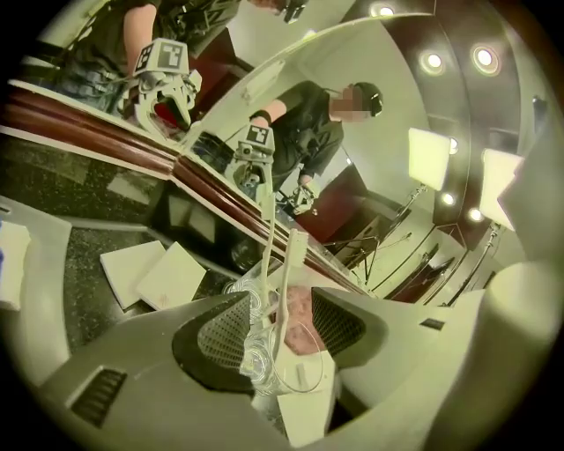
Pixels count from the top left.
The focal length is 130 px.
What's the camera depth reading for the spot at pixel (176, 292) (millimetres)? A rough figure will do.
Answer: 124
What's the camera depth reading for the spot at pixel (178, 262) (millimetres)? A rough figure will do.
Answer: 146
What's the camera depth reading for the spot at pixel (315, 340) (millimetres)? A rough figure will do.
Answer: 208
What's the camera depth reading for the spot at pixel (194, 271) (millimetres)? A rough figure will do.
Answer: 162
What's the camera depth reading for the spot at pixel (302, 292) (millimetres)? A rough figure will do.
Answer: 301
